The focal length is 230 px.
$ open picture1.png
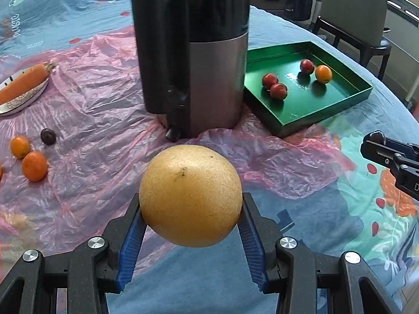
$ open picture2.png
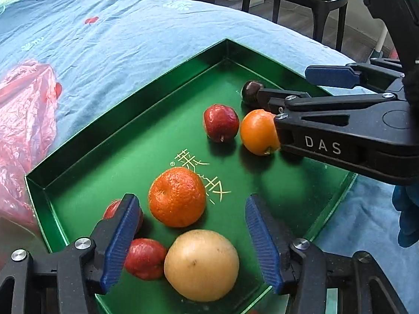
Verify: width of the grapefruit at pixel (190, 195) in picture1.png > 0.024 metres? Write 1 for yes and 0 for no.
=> 1
